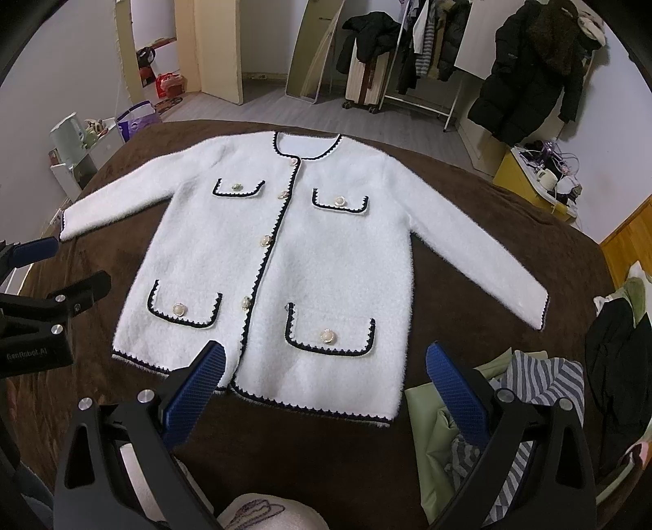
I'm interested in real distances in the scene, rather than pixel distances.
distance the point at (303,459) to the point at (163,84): 291.1cm
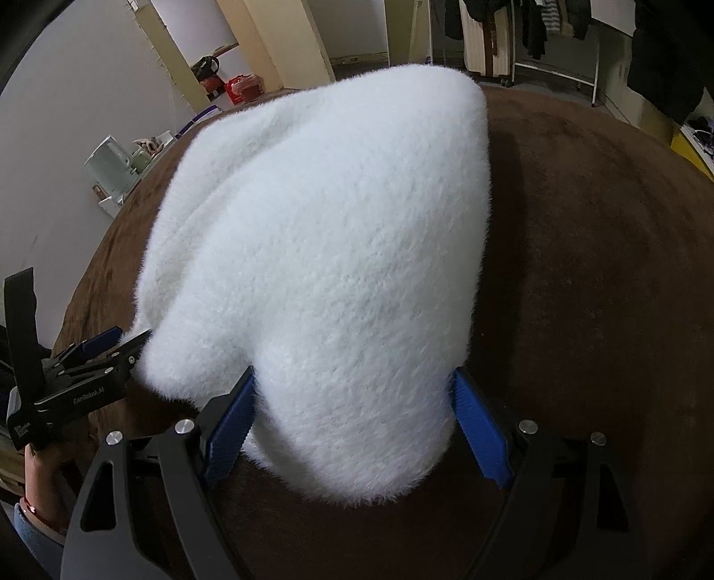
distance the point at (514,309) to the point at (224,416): 15.7cm
